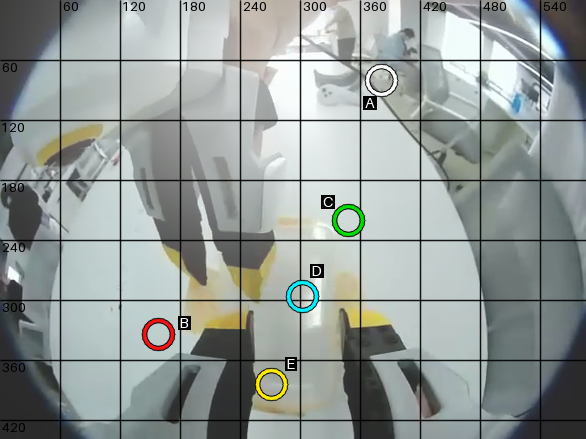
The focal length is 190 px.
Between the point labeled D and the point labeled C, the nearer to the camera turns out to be the point labeled D.
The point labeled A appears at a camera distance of 257.5 cm.
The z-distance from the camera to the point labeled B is 18.8 cm.
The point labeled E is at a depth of 15.7 cm.
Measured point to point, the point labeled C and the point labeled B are 32.5 cm apart.
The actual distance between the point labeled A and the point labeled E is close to 392.2 cm.
